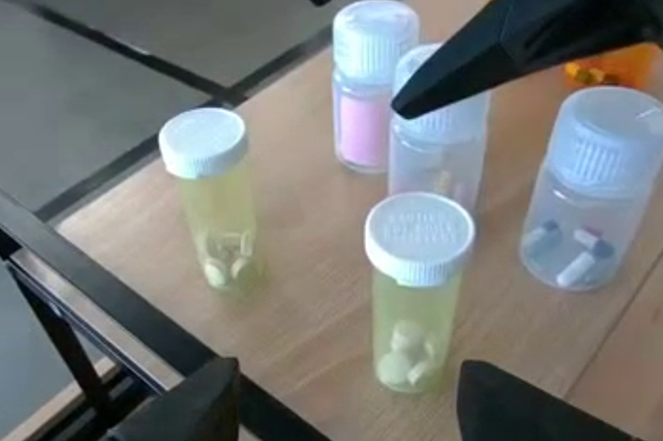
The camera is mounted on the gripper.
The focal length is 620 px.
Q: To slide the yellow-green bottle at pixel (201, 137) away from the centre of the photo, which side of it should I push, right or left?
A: Right
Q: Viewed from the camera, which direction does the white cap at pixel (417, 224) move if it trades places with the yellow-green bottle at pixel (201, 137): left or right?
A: Left
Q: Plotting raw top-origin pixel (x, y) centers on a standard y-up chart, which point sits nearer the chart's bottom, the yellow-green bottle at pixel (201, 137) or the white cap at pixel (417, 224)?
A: The yellow-green bottle
